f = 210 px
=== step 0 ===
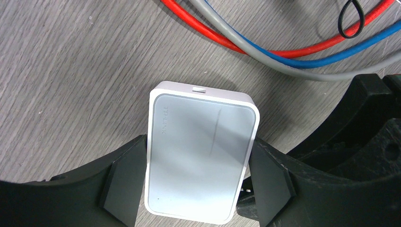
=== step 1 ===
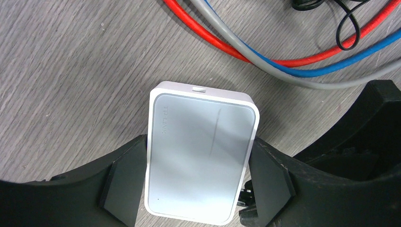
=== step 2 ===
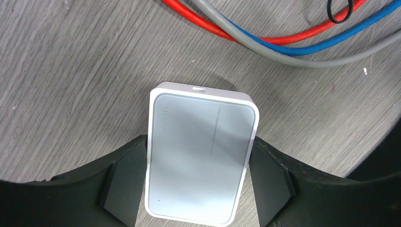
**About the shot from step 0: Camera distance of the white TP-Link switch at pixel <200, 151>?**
5.4 in

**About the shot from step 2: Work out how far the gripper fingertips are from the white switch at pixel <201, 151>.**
0.6 in

